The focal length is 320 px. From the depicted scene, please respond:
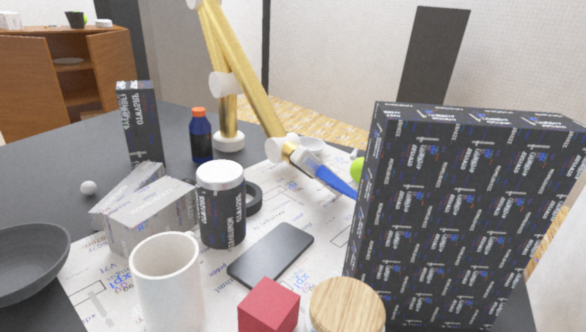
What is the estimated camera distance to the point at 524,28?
2.06 m

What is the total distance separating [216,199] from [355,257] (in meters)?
0.21

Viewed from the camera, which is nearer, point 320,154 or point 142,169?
point 142,169

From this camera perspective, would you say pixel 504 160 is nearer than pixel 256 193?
Yes

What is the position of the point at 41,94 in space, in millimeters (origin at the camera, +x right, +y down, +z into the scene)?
(-1180, -335, 1477)

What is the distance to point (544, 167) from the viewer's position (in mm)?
300

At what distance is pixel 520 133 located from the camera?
0.933 ft

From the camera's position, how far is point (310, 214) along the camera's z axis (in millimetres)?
613

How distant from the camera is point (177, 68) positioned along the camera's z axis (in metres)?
1.83

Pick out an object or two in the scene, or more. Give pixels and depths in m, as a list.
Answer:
- phone (270, 255): 0.501 m
- ball (88, 188): 0.609 m
- mug (171, 292): 0.337 m
- box (457, 207): 0.324 m

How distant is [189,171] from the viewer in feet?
2.39

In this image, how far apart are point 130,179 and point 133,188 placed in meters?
0.04

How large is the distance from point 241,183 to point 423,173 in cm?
27.1

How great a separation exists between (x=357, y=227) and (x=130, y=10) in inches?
92.96

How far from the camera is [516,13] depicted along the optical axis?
2.06m

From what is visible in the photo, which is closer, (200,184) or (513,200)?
(513,200)

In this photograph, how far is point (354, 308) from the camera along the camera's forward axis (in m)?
0.28

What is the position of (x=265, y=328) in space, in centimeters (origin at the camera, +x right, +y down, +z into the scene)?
(-3.1, 18.2, 35.3)
